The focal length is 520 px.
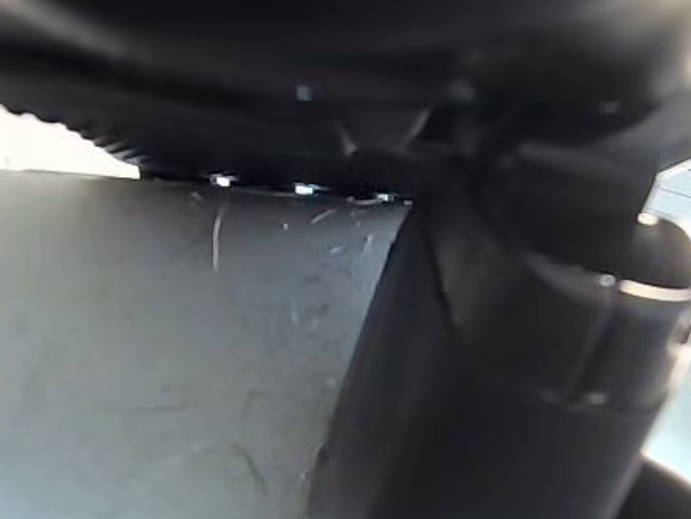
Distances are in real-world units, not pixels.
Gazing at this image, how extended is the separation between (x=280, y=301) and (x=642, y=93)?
0.049 metres

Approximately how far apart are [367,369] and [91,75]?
0.041m

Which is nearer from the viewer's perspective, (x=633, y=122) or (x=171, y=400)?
(x=633, y=122)

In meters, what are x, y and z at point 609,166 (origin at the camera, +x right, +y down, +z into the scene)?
(0.025, -0.009, 0.049)

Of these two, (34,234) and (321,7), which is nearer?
(321,7)

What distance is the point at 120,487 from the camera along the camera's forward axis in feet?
0.238

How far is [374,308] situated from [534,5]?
0.034 meters

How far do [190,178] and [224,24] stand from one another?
4.4cm

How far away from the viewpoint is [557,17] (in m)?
0.042

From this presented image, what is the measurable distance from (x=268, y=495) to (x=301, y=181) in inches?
1.83

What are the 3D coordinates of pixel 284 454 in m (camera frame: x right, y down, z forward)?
(-0.009, 0.028, 0.072)

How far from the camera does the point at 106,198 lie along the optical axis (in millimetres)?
78

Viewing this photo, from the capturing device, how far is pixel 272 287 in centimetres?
7.4

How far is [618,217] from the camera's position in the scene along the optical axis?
0.049 meters

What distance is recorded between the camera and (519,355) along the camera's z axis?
47mm

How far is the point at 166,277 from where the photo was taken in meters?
0.074

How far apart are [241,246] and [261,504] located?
0.038 meters

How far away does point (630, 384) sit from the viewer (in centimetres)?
4.6

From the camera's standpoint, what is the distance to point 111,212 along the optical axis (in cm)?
7.7

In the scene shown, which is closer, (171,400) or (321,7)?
(321,7)

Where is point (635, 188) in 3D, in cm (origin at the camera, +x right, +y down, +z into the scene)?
(2.8, -0.7, 5.0)
